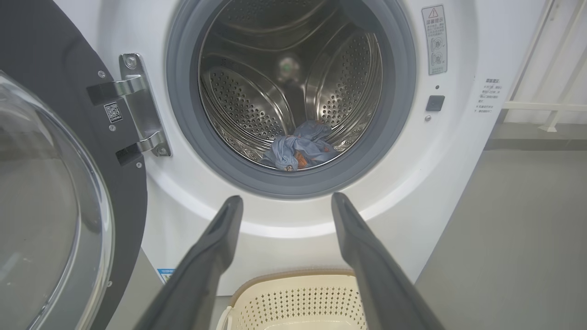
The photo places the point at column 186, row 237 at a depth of 385 millimeters.
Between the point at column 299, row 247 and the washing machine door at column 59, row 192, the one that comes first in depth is the washing machine door at column 59, row 192.
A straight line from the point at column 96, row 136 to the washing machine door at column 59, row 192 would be 63 millimeters long.
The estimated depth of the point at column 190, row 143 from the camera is 315 millimeters.
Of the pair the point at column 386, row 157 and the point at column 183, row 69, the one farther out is the point at column 386, row 157.
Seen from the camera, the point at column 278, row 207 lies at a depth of 382 millimeters.
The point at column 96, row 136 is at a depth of 217 millimeters.
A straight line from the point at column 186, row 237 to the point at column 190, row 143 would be 178 millimeters long.
